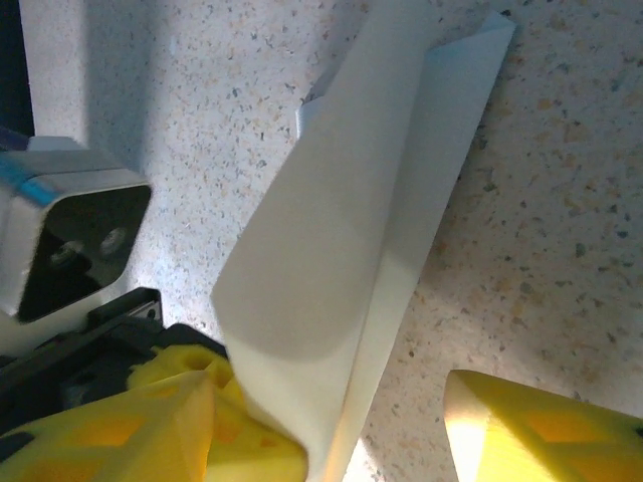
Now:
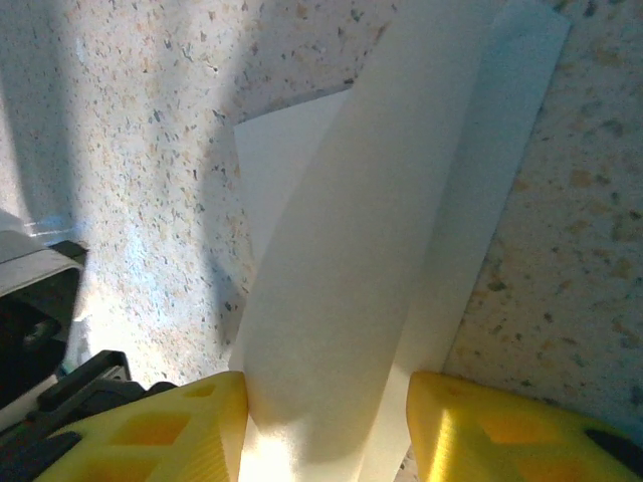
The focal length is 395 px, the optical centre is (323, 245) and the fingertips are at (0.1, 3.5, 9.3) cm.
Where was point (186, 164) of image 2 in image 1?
[255, 128]
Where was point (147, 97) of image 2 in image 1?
[228, 78]
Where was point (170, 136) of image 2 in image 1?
[244, 107]
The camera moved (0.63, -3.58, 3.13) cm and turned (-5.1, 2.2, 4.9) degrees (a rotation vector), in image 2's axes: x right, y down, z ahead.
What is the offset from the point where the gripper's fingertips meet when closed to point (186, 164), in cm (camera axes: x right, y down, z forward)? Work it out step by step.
Match in image 1: (255, 128)
Lens distortion: small
Corrected for the turn = (255, 128) rotated by (5.1, -2.2, -4.9) degrees = (225, 95)
Disparity in y = 95 − 164 = -69 px
Pixels from centre = 95 − 245 = -150 px
Depth = (focal length × move down − pixels from centre × move ahead) / disparity = (395 × (-3.58) − (-150) × 3.13) / (-69) = (-1414.1 − (-469.5)) / (-69) = -944.6 / (-69) = 13.7 cm
Right of the camera = (x − centre x) × depth / focal length = (186 − 323) × 13.7 / 395 = -4.8 cm
Down from the camera = (y − centre y) × depth / focal length = (164 − 245) × 13.7 / 395 = -2.8 cm
Offset = (right, down, depth) − fingertips = (-4.8, -2.8, 13.7) − (0.1, 3.5, 9.3) = (-4.9, -6.3, 4.4) cm
Would the fingertips close on that exact spot? no
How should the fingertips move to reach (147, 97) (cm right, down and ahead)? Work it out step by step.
Match in image 1: (228, 78)
Lens distortion: small
Corrected for the turn = (228, 78) rotated by (5.1, -2.2, -4.9) degrees = (191, 43)
Disparity in y = 43 − 97 = -54 px
Pixels from centre = 43 − 245 = -202 px
Depth = (focal length × move down − pixels from centre × move ahead) / disparity = (395 × (-3.58) − (-202) × 3.13) / (-54) = (-1414.1 − (-632.26)) / (-54) = -781.84 / (-54) = 14.5 cm
Right of the camera = (x − centre x) × depth / focal length = (147 − 323) × 14.5 / 395 = -6.5 cm
Down from the camera = (y − centre y) × depth / focal length = (97 − 245) × 14.5 / 395 = -5.4 cm
Offset = (right, down, depth) − fingertips = (-6.5, -5.4, 14.5) − (0.1, 3.5, 9.3) = (-6.6, -8.9, 5.2) cm
Would the fingertips close on that exact spot? no
